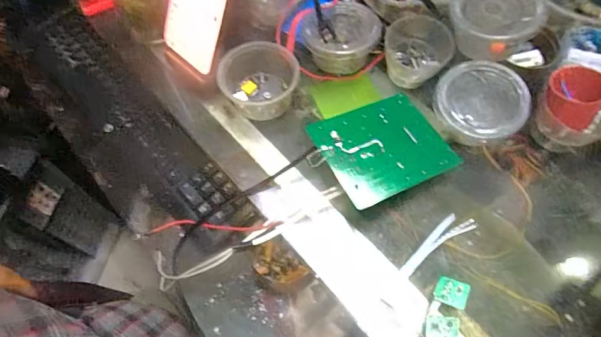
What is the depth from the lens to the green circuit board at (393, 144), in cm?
37.3
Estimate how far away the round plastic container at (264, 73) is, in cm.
41.0
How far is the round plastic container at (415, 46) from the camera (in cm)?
41.2
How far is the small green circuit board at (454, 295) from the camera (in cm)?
32.2
